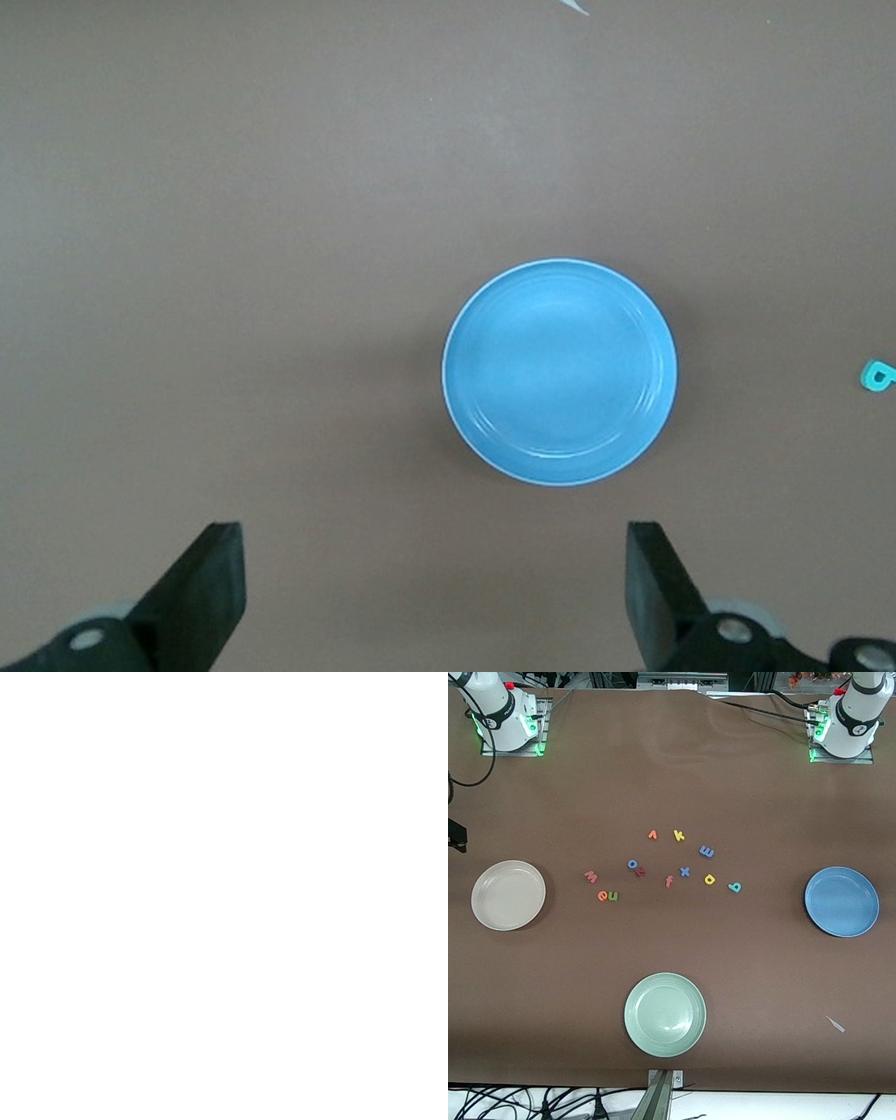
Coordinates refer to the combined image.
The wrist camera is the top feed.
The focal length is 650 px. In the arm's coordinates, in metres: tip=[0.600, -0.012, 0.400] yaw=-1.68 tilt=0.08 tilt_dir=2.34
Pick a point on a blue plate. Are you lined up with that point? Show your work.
Blue plate: pixel (562, 369)
Going straight down, the gripper lands at: (488, 295)
Gap right in the picture: about 0.062 m
Gap up in the picture: about -0.068 m
Picture right, in the arm's axes = (cos(yaw), sin(yaw)) = (cos(-1.68), sin(-1.68)) = (-0.109, -0.994)
Picture up, in the arm's axes = (-sin(yaw), cos(yaw)) = (0.994, -0.109)
Move = gap right * picture right + gap up * picture up = 0.062 * (-0.109, -0.994) + (-0.068) * (0.994, -0.109) = (-0.074, -0.054) m
Target = tip + move = (0.600, -0.012) + (-0.074, -0.054) = (0.526, -0.066) m
Length of the move = sqrt((-0.074)^2 + (-0.054)^2) = 0.092 m
Lined up (within 0.02 m)? 0.092 >= 0.02, so no
